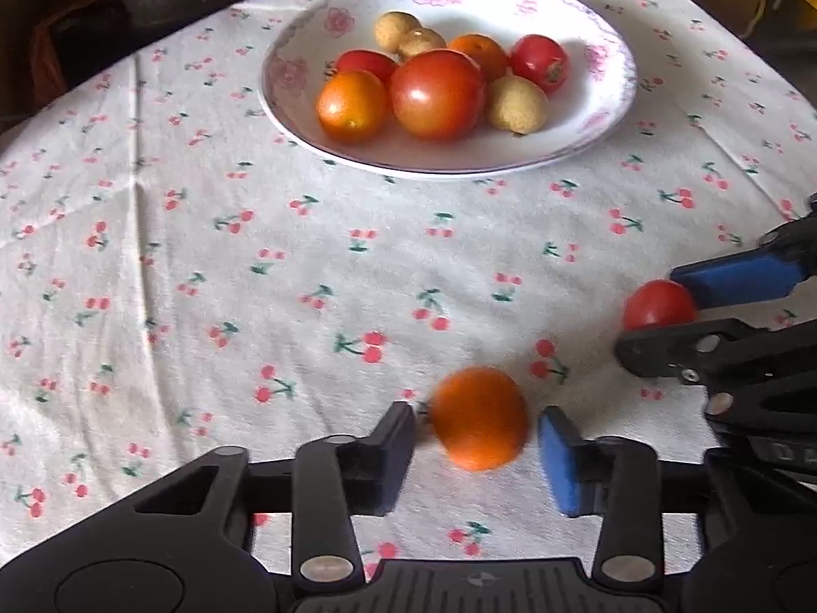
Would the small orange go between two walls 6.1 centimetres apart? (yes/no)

Yes.

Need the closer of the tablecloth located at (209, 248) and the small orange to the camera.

small orange

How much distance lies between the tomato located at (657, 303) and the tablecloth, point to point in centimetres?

19

